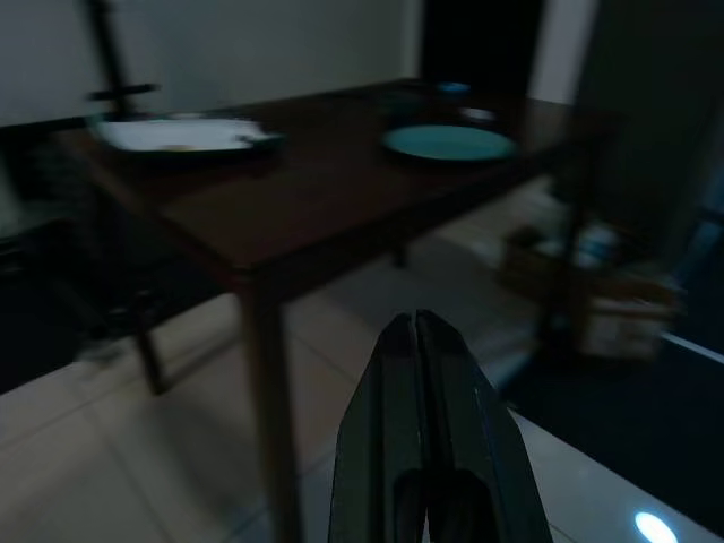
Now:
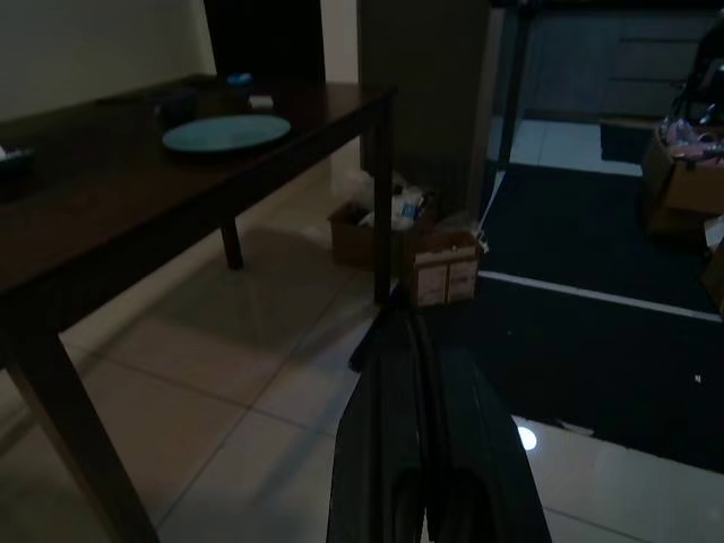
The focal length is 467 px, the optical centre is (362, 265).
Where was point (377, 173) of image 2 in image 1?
[576, 202]
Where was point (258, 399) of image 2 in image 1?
hidden
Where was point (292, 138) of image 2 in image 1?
[513, 159]
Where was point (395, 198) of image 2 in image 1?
[582, 232]
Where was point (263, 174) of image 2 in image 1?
[479, 192]
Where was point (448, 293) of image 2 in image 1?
[620, 348]
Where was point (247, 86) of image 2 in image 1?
[459, 96]
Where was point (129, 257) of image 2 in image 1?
[354, 253]
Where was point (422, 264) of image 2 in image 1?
[597, 309]
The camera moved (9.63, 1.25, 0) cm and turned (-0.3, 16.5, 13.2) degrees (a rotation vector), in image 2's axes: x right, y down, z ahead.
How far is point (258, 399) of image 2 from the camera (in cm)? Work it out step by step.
Match in image 1: hidden, so can't triangulate
Depth ≈ 116.8 cm
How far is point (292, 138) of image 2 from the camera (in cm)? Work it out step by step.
Match in image 1: (513, 159)
Lens distortion: small
With the camera's turn undone = (513, 159) rotated by (0.3, -16.5, -13.2) degrees = (348, 146)
Parallax in x = 348 - 292 = 56 px
Pixels from centre = 348 - 362 = -14 px
Depth = (focal length × move right - pixels from centre × move ahead) / parallax = (467 × 9.63 - (-14) × 0) / 56 = (4497.21 - 0) / 56 = 4497.21 / 56 = 80.3 cm
